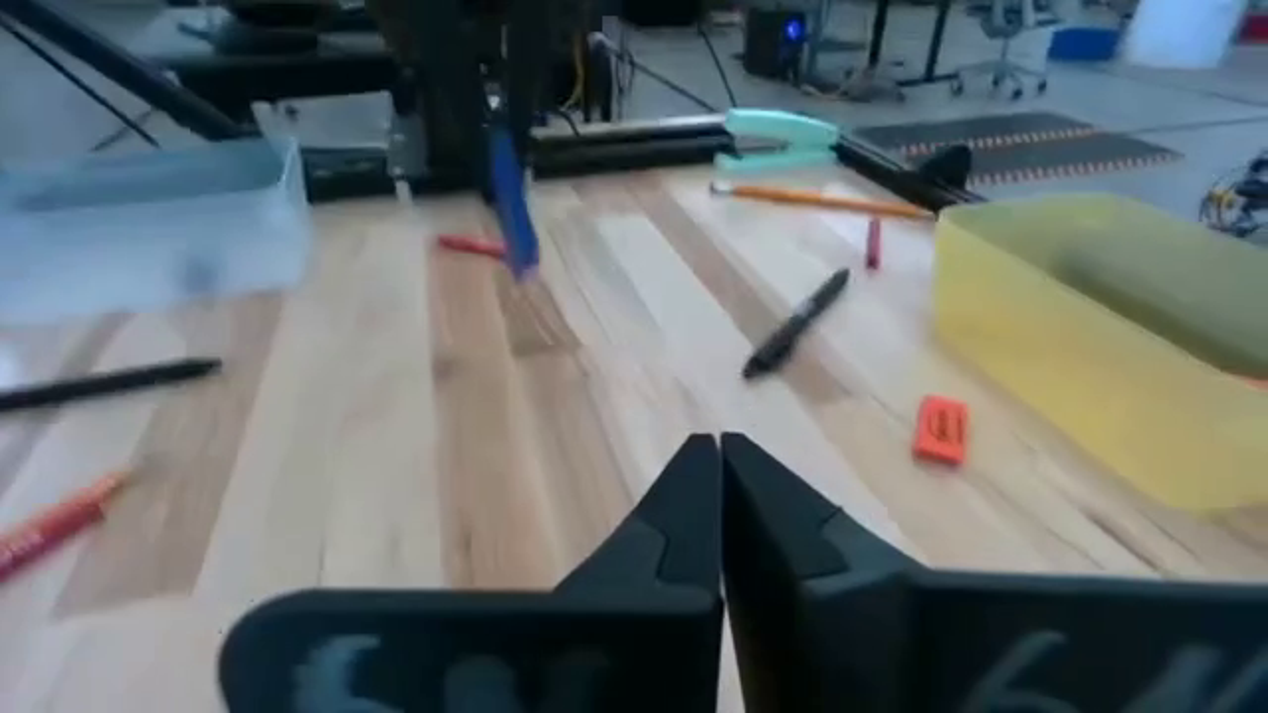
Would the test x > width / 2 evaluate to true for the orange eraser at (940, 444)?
yes
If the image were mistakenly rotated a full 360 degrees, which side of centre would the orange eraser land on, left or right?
right
